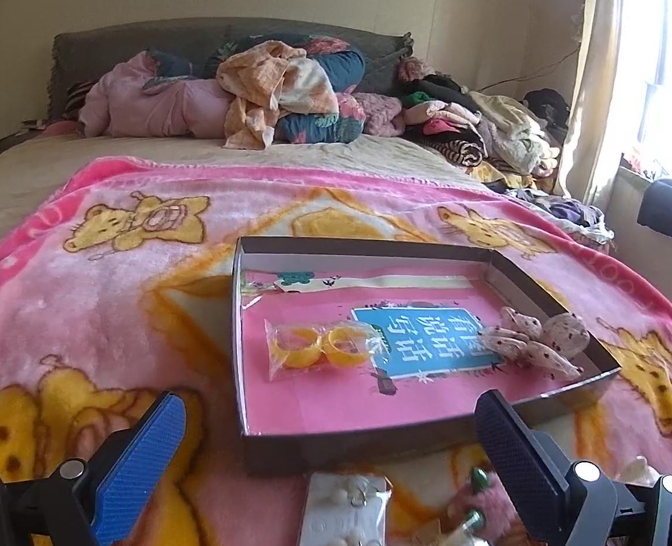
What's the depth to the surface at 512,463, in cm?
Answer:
I'd say 7.5 cm.
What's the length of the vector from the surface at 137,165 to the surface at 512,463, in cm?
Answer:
Approximately 76.2 cm.
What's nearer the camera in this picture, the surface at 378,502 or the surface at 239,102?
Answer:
The surface at 378,502 is nearer the lens.
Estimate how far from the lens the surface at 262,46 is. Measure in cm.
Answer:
Somewhere near 108.8 cm.
